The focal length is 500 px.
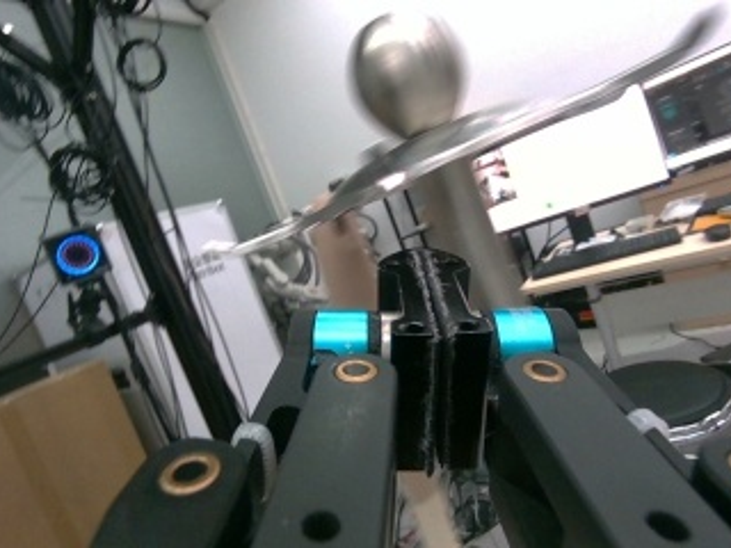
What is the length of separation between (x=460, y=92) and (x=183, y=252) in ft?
4.921

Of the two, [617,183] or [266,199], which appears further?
[266,199]

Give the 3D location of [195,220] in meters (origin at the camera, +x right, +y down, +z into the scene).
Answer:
(-0.828, -0.262, 2.424)

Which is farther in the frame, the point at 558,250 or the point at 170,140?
the point at 170,140

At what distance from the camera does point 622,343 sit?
188.5cm

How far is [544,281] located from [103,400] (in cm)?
173.2

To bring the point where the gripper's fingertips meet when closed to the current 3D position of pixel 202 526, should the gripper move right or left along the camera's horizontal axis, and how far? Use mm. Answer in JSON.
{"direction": "left", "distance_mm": 25}

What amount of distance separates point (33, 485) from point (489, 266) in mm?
2083

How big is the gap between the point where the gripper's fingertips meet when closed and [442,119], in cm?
5.6

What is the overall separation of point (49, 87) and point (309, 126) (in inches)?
87.16

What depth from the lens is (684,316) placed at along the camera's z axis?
1714 mm

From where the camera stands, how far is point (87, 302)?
130.2 centimetres

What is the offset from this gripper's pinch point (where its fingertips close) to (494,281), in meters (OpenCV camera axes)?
(0.026, -0.004, 0.023)

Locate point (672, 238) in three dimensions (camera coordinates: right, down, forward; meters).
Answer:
(0.881, -0.102, 1.408)

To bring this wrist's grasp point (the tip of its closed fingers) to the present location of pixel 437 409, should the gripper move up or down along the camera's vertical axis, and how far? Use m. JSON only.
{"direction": "down", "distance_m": 0.017}

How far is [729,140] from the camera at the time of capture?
1.476 metres

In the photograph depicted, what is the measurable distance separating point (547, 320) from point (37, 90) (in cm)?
165.7

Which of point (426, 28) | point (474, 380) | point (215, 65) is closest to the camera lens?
point (474, 380)

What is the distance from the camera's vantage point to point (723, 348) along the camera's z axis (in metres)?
1.919

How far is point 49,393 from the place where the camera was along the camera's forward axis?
1833 mm

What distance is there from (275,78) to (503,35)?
5.335 ft

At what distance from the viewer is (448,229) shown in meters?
0.140

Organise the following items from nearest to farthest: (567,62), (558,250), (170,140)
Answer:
(558,250), (567,62), (170,140)

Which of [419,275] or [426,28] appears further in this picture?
[426,28]

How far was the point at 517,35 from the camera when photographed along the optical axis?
267.1 cm

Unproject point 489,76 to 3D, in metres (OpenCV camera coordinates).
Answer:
(0.707, -1.120, 2.797)

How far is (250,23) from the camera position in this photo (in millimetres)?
3528
